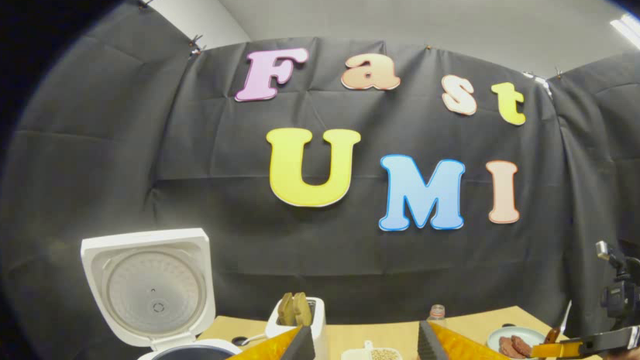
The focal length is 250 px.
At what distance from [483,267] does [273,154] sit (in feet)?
3.403

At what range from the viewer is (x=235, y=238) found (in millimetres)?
905

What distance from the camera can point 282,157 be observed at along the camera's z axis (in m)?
0.945

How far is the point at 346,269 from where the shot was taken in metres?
0.880

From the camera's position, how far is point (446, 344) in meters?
0.086

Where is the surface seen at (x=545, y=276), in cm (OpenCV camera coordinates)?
(113.5, 50.8, 76.2)

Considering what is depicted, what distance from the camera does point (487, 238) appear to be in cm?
84.8

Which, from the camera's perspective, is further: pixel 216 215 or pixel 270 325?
pixel 216 215

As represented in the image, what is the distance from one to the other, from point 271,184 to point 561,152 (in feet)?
4.525

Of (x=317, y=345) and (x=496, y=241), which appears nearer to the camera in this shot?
(x=317, y=345)

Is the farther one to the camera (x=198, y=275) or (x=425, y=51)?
(x=425, y=51)

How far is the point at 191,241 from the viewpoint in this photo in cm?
40.3

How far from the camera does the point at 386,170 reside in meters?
0.932

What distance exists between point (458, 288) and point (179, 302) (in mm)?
1018

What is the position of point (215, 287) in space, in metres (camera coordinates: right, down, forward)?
(-0.461, 0.475, 0.875)

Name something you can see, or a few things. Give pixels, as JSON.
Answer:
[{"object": "open rice cooker", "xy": [165, 327]}]

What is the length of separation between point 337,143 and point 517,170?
837mm

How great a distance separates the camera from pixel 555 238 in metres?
0.771
